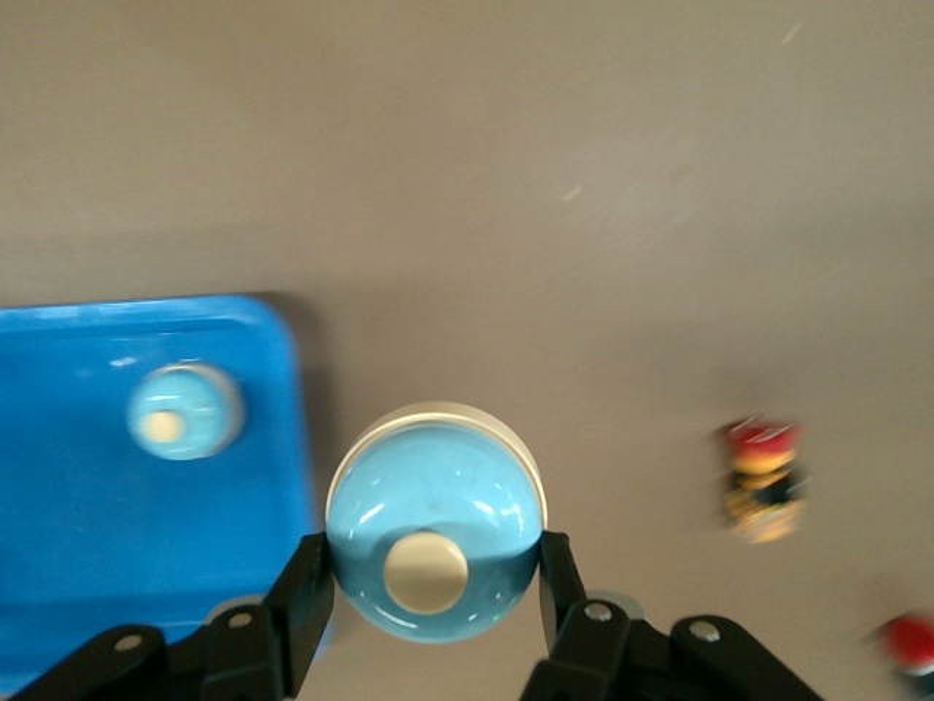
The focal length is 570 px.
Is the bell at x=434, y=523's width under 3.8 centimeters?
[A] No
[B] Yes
A
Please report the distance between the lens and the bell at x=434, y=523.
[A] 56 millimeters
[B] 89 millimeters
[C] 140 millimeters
C
